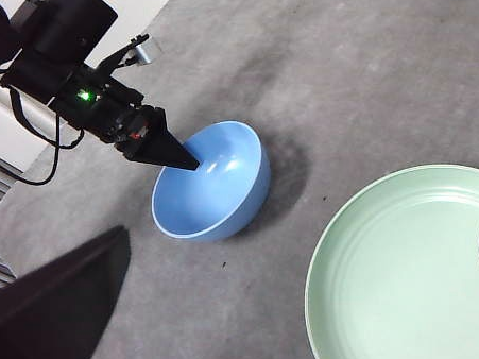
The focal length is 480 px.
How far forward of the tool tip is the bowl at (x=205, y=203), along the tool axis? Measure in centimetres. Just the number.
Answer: 35.1
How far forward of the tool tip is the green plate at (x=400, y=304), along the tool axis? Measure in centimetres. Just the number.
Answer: 19.3
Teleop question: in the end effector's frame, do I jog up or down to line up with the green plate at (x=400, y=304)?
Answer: down
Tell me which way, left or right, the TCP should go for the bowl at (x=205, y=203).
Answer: left
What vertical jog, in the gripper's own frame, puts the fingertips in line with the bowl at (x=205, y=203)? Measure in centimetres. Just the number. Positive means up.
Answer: -19.6
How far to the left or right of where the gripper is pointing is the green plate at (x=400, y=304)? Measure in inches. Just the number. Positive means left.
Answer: -2.9
